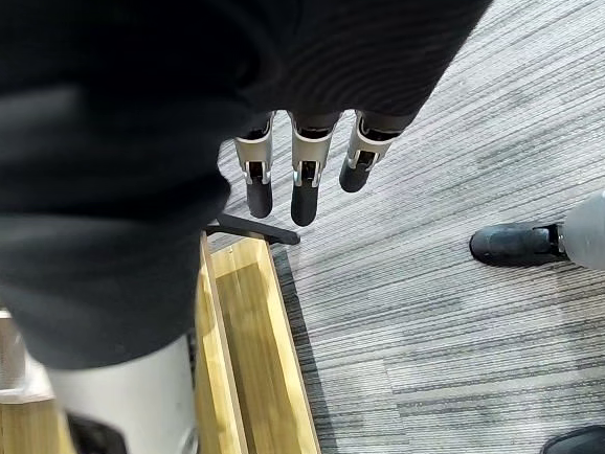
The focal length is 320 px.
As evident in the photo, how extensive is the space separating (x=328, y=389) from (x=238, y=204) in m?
0.49

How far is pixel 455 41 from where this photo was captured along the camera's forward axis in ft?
0.22

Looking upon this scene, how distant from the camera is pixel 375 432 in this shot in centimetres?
58.8

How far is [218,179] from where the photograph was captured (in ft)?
0.20

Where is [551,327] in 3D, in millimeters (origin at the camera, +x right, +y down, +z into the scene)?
(368, 151, 491)

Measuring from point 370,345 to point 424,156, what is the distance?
0.37 m

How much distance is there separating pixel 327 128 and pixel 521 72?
1.953ft

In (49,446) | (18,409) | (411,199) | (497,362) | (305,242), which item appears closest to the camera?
(49,446)

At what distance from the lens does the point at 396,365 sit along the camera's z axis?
584 millimetres

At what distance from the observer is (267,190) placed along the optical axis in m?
0.16

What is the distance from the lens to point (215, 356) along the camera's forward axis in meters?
0.43

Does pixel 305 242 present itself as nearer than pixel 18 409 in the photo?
No

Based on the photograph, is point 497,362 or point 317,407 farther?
point 317,407

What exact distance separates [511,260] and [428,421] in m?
0.30

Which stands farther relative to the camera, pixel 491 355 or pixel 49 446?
pixel 491 355

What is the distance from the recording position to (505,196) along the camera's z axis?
538 mm

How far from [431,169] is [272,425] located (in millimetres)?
546

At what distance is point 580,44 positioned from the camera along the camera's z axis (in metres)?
0.52

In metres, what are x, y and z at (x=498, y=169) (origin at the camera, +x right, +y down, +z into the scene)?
(0.323, -0.094, 0.547)

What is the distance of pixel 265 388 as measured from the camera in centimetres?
57.8

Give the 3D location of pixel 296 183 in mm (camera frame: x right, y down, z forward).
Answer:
(-3, -22, 163)

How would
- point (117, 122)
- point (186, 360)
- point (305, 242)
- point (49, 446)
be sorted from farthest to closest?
point (305, 242) > point (49, 446) > point (186, 360) > point (117, 122)

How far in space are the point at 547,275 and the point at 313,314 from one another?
0.41 meters
